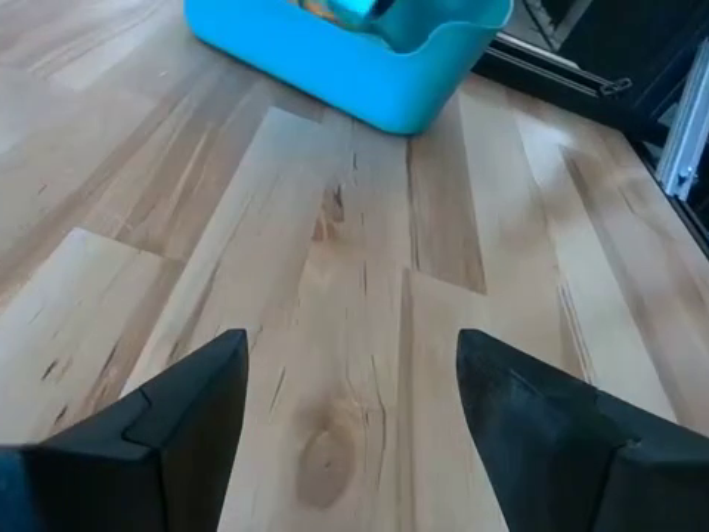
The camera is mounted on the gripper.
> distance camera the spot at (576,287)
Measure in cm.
About 26.7 cm.
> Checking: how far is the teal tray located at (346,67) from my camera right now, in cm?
About 27.9 cm.
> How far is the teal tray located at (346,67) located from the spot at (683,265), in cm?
About 25.5 cm.
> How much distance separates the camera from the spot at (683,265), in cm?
About 33.3 cm.
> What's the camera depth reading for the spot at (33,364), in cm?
About 13.2 cm.
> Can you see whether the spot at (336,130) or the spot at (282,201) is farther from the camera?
The spot at (336,130).
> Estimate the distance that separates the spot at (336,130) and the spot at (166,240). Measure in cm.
About 14.5 cm.
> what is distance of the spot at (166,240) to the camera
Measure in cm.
About 18.4 cm.
